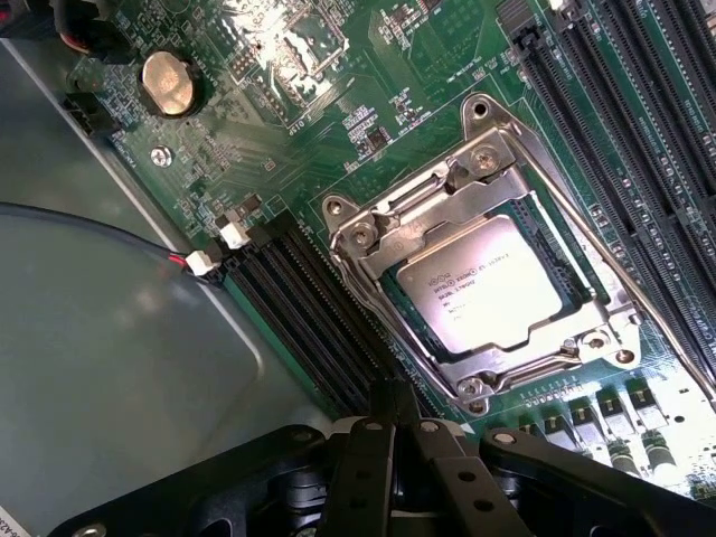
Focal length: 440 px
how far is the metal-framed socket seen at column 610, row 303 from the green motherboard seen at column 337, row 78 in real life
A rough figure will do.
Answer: 11 centimetres.
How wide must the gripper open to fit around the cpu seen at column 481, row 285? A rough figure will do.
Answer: 4 centimetres.
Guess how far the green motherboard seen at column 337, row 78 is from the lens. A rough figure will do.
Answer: 14 centimetres.
